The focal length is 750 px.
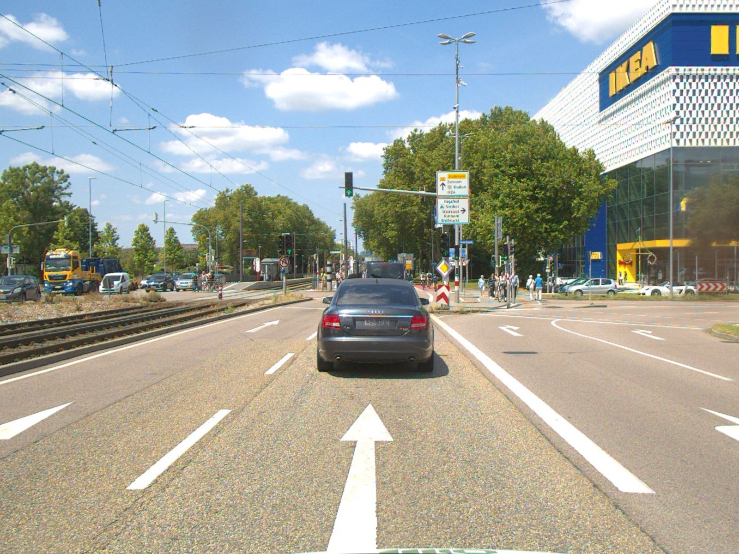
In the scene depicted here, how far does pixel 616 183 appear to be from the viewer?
7828 centimetres

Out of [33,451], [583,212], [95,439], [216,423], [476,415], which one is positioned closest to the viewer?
[33,451]

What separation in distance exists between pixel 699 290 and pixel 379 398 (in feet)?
168

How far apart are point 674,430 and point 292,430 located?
377 centimetres

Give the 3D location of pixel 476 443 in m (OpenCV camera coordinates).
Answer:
(1.00, 1.47, 6.88)

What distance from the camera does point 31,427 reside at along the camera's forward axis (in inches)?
296

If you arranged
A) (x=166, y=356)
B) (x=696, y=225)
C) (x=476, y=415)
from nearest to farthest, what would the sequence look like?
(x=476, y=415) < (x=166, y=356) < (x=696, y=225)

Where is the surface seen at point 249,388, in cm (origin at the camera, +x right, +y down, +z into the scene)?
(-158, 140, 989)

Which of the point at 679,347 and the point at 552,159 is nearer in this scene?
the point at 679,347

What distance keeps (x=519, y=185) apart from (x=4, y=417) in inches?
2730

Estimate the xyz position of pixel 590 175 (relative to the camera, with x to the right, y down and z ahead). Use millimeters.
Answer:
(23369, -10253, 77901)

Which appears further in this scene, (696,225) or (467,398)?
(696,225)

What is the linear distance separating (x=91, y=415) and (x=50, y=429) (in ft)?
1.87

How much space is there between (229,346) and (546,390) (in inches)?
297

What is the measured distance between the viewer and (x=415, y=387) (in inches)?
399

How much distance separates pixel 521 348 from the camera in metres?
15.5

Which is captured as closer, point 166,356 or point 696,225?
point 166,356

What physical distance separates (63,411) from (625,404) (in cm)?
640

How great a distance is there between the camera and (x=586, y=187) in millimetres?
73864

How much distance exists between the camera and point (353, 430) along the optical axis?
7340 mm

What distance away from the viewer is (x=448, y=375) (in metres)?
11.4

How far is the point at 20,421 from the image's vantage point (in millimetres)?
7770

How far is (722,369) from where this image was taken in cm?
1228
